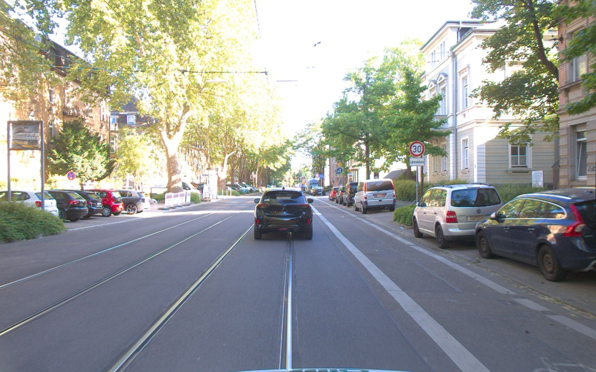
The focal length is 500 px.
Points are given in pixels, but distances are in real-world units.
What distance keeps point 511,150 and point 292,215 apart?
20470mm

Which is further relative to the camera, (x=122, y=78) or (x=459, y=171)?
(x=122, y=78)

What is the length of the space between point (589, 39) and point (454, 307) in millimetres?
4166

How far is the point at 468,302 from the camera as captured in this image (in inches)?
278

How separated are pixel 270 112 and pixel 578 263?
69592 millimetres

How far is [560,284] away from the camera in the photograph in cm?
848

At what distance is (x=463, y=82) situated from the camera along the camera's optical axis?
32179 mm

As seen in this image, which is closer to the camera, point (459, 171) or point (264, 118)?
point (459, 171)

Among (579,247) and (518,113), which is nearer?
(579,247)

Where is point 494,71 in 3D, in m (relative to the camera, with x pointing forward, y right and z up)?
(24.06, 9.18, 5.12)

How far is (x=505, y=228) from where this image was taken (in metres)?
10.4

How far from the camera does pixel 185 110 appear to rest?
154 feet

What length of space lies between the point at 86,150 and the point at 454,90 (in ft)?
106

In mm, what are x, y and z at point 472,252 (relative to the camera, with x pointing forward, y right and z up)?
(12511, 4231, -1652)

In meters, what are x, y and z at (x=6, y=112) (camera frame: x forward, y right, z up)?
(39.05, -23.13, 5.21)

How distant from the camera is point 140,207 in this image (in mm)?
31027

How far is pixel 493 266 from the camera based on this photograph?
34.1 feet

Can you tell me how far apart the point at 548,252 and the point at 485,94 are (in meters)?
16.2

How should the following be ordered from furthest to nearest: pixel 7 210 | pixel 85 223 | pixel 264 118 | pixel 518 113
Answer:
1. pixel 264 118
2. pixel 518 113
3. pixel 85 223
4. pixel 7 210

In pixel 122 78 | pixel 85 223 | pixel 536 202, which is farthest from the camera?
pixel 122 78

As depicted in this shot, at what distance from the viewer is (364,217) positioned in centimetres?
2648

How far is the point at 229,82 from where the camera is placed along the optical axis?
4262 cm

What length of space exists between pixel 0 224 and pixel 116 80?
2676cm
